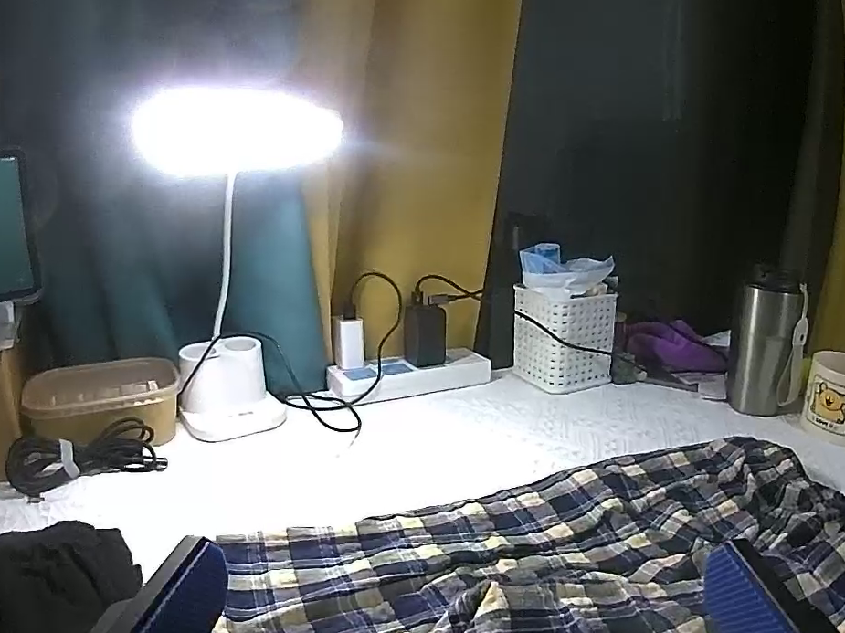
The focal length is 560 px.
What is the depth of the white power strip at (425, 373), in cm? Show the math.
True size ≈ 19.1 cm
Endpoints: (328, 387), (489, 365)
Size in pixels = sqrt((489 - 328)^2 + (387 - 365)^2) = 162 px
Depth = focal length * true size / size in pixels = 560 * 19.1 / 162 = 66.0 cm
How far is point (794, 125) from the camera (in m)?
0.780
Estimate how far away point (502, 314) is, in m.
0.687
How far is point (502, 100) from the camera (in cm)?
55.6
